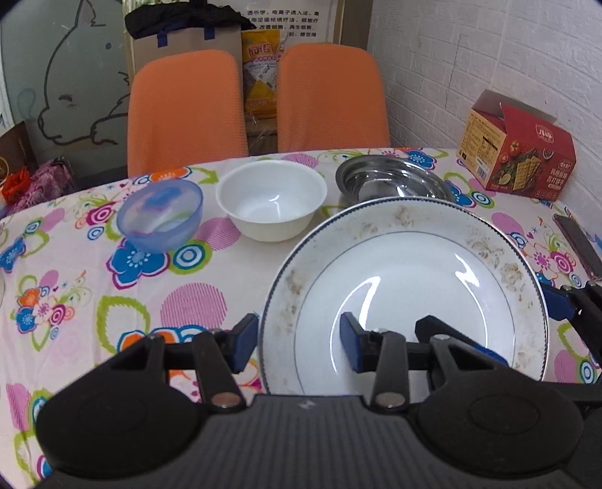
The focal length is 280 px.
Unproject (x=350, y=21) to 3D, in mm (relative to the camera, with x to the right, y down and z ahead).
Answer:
(181, -1045, 958)

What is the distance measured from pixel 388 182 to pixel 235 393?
32.6 cm

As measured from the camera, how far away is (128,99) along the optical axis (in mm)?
974

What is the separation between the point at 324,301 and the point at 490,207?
0.36 metres

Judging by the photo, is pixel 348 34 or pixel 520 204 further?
pixel 348 34

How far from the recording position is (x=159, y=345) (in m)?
0.09

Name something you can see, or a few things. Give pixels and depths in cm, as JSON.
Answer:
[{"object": "plain white bowl", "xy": [271, 200], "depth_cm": 32.9}, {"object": "translucent blue plastic bowl", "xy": [162, 213], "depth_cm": 31.1}, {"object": "shiny steel bowl", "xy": [391, 181], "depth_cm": 34.1}, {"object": "red cracker box", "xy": [516, 150], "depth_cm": 34.9}]

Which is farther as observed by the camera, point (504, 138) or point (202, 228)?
point (504, 138)

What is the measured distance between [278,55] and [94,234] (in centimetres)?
107.0

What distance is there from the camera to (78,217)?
304 millimetres

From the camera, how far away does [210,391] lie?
0.06m

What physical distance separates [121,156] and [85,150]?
22.8 cm

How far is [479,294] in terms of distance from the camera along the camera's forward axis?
150 mm

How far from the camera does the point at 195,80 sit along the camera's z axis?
2.073 ft

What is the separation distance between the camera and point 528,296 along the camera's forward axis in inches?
5.04

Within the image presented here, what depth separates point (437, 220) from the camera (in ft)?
0.54

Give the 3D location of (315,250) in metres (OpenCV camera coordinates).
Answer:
(0.003, 0.000, 0.167)

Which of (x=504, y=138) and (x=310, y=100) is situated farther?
(x=310, y=100)
